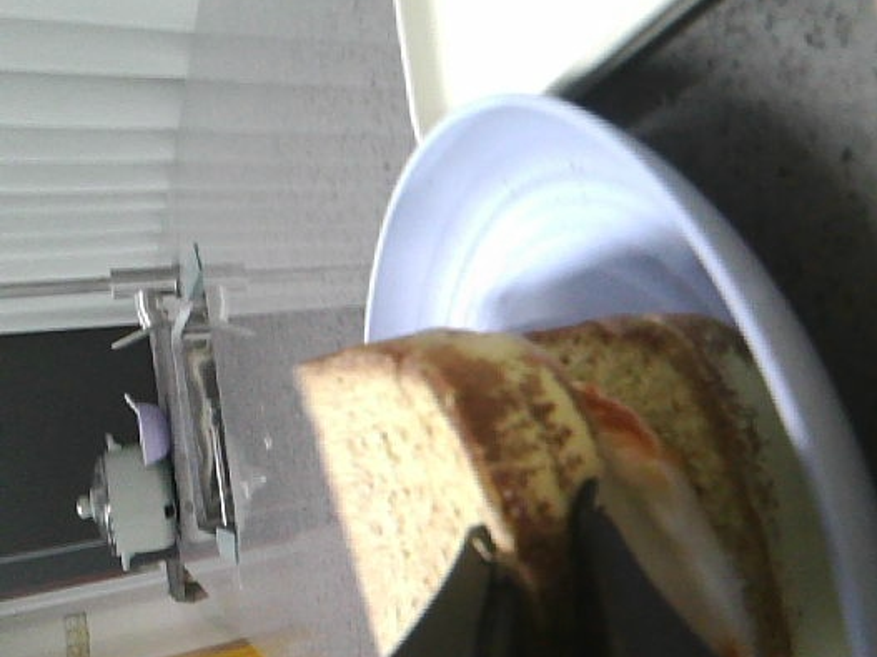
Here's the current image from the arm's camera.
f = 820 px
How much does the wrist need to advance for the fingertips to be even with the plate at pixel [530, 217] in inches?
=> 4.3 inches.
How far above or below the gripper's pointing line does the plate at pixel [530, 217] sit in the in-hand camera in inches?
=> Up by 1.3 inches.
